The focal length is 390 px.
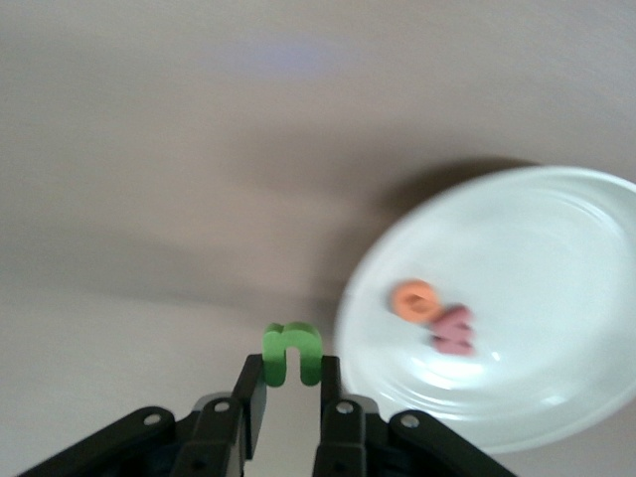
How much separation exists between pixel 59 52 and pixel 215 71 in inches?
2.80

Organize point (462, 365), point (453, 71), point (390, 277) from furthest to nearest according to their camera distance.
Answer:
point (462, 365)
point (390, 277)
point (453, 71)

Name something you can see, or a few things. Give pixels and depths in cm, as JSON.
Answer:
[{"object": "beige plate", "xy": [557, 209], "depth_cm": 20.6}]

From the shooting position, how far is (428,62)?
7.11 inches

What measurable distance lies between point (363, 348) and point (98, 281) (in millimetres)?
164

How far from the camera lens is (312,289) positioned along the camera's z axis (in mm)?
232

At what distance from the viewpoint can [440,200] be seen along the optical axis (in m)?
0.18

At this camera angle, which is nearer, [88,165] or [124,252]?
[88,165]

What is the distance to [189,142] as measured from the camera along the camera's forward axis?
194 mm

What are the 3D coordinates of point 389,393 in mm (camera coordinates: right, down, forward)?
(45, 102, 254)

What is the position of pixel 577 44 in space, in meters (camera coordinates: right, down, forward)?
(0.121, -0.092, 0.179)

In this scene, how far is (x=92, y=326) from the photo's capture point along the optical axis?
24.1 cm

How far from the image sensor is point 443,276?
22.3cm

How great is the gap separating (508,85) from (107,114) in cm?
19.6

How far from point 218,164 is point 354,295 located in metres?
0.10

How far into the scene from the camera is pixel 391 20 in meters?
0.17

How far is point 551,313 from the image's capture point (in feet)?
0.78

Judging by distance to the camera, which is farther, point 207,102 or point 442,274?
point 442,274
